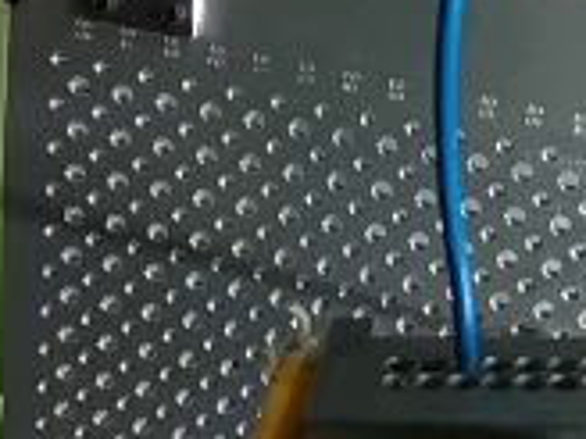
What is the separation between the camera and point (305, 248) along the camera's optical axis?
489 millimetres

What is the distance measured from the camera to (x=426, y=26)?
0.45 m

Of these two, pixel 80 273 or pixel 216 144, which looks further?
pixel 80 273

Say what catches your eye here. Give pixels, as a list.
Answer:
- black connector [498, 405]

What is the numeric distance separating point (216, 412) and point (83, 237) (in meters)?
0.10

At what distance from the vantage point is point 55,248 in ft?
1.73

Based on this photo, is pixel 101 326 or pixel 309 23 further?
pixel 101 326

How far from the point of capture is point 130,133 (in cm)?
50.0

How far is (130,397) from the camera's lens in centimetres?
53.8

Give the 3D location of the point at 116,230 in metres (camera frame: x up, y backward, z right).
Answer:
(-0.005, -0.516, -0.080)

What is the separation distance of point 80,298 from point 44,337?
0.03 metres

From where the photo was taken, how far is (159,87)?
1.607 ft

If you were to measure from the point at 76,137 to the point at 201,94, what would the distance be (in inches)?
2.51

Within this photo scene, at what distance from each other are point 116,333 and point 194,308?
43 mm

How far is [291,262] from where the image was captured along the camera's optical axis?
493 millimetres

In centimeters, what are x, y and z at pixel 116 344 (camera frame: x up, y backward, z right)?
(-6.0, -53.2, -8.2)

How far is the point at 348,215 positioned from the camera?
479mm

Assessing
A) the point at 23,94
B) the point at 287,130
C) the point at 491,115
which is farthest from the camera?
the point at 23,94
